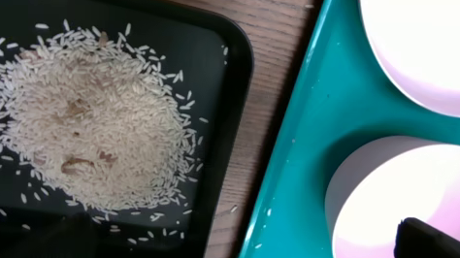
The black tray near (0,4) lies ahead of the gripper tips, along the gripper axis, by 0.113m.
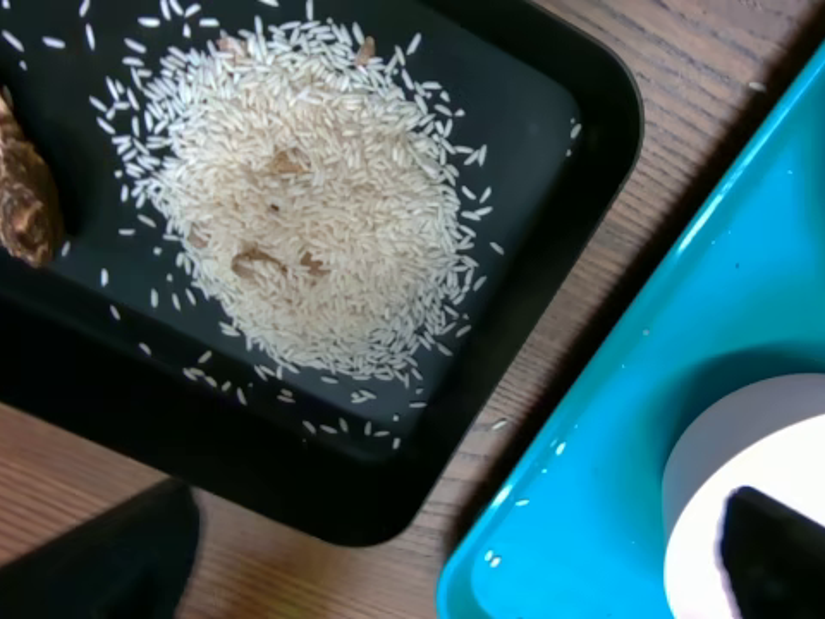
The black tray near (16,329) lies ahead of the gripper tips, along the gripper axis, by 0.116m.
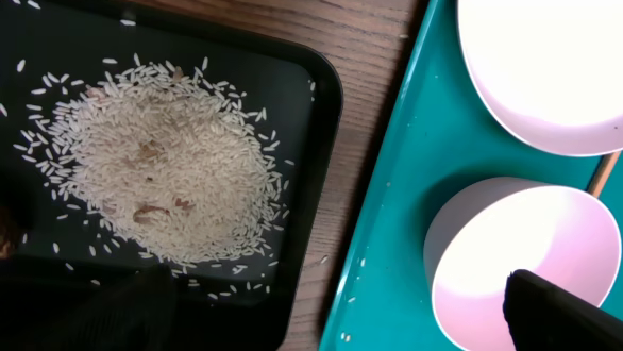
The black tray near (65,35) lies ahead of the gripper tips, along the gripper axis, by 0.111m.
